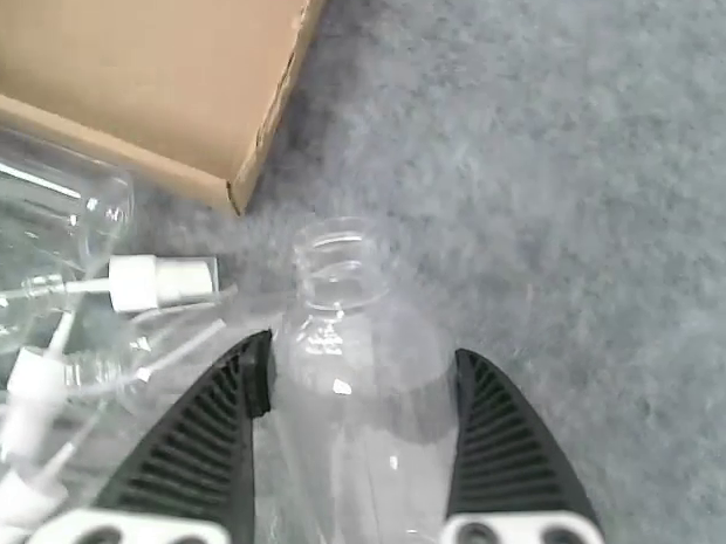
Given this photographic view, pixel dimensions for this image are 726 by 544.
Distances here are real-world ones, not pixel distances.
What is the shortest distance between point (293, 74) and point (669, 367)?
221 millimetres

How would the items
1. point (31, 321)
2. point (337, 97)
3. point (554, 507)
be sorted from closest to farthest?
point (554, 507)
point (31, 321)
point (337, 97)

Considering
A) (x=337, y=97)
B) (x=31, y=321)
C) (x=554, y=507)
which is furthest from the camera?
(x=337, y=97)

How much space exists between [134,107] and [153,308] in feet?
0.299

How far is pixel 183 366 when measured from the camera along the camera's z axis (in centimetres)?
22.8

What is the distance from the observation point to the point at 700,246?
26.2 centimetres

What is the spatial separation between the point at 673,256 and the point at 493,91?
12.1cm

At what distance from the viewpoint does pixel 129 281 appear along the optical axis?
21.2cm

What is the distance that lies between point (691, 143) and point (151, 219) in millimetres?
266

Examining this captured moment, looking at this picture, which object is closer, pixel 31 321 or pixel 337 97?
pixel 31 321

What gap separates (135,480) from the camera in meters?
0.085

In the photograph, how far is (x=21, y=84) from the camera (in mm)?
233

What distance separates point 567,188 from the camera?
0.257 m

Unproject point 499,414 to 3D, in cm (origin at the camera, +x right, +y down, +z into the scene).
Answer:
(2.8, 2.9, 10.6)

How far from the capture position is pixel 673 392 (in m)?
0.252

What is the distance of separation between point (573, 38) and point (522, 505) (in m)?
0.253

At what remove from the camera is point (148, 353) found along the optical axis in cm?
22.7

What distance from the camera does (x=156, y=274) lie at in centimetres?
21.5

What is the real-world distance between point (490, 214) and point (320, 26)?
0.393ft

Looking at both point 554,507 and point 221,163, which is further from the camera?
point 221,163

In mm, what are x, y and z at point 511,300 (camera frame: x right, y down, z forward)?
(70, 13, 248)

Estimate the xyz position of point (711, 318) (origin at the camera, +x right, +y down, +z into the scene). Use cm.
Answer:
(17.2, 2.3, 25.9)

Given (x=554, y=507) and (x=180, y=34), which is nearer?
(x=554, y=507)
